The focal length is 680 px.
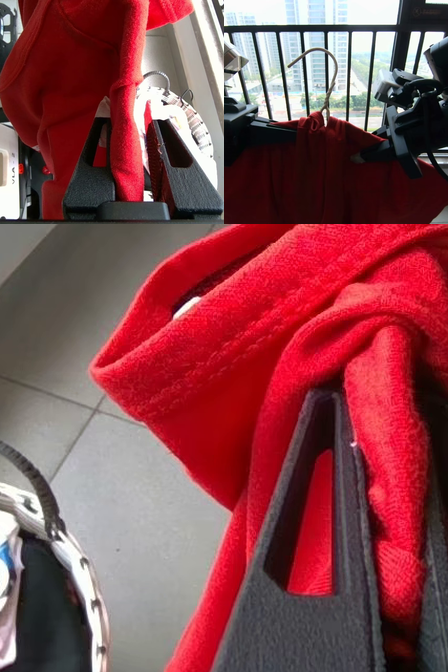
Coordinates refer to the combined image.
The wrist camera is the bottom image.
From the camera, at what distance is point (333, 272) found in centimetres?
13.3

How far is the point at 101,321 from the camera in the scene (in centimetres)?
128.7

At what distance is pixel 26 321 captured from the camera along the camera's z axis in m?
1.264

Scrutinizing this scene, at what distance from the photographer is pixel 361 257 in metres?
0.132

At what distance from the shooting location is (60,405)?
1.162 meters

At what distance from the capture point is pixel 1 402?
3.775 feet

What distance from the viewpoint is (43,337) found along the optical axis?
1.245 metres

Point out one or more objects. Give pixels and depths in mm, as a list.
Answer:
- tiled floor (51,339): 1243 mm
- laundry basket (88,623): 686 mm

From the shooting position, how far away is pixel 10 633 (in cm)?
66.5
